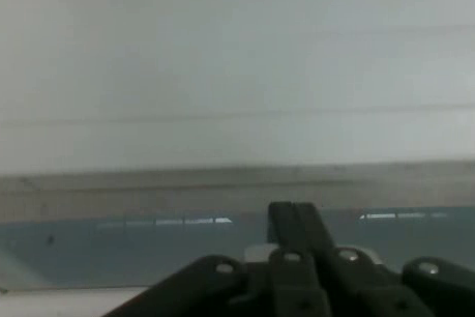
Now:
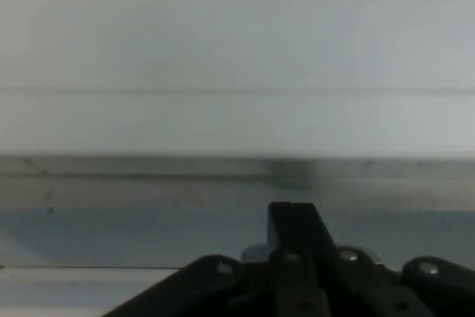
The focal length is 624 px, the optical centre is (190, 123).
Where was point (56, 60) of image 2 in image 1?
[43, 98]
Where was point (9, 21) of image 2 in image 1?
[6, 68]
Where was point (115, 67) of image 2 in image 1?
[90, 102]
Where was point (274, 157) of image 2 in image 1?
[218, 167]
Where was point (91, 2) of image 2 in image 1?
[71, 51]
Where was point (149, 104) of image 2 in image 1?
[118, 129]
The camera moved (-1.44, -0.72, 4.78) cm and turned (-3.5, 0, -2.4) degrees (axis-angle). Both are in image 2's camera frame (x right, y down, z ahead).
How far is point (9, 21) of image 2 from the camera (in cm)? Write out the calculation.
Same point in image 1: (6, 68)
Lens distortion: small
With the camera's turn undone = (6, 68) rotated by (3.5, 0, 2.4) degrees = (8, 22)
Parallax in x = 8 - 9 = -1 px, too small to triangulate
Depth by eye ≈ 19.5 cm
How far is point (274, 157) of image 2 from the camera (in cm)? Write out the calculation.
Same point in image 1: (218, 167)
Lens distortion: small
With the camera's turn undone = (218, 167) rotated by (3.5, 0, 2.4) degrees = (217, 130)
Parallax in x = 217 - 274 = -57 px
Pixels from centre = 217 - 190 = 27 px
Depth = (focal length * move right - pixels from centre * move ahead) / parallax = (624 * (-1.44) - 27 * 4.78) / (-57) = (-898.56 - 129.06) / (-57) = -1027.62 / (-57) = 18.0 cm
